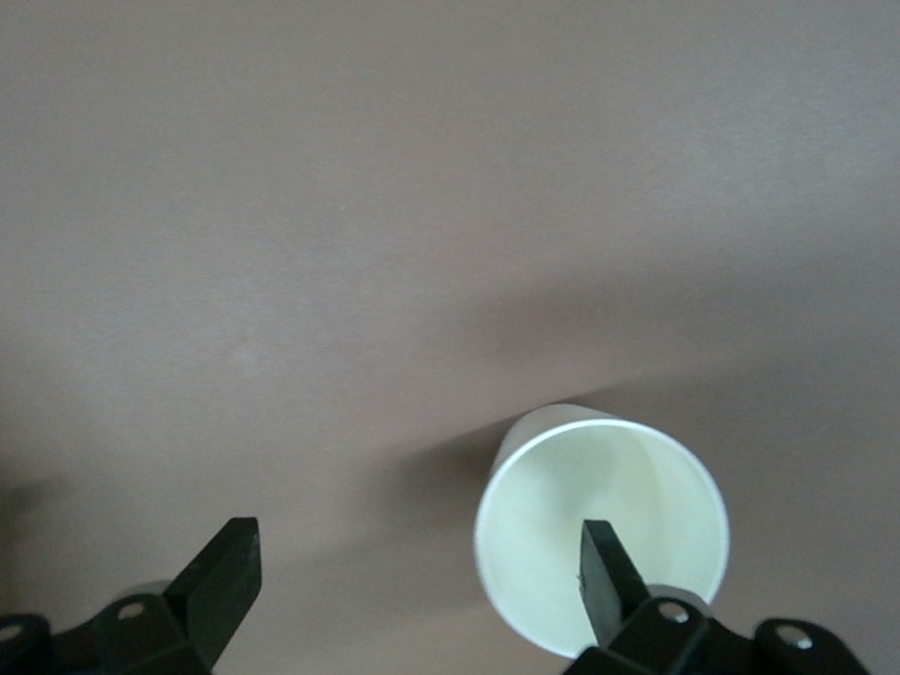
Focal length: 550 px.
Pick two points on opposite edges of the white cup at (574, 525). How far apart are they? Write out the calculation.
Actual span: about 7.6 cm
Opposite edges: (477, 565), (707, 471)
Span in the image = sqrt((707 - 477)^2 + (565 - 471)^2) = 248 px
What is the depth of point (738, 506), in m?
0.25
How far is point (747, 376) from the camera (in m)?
0.24
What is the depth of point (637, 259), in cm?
24.3
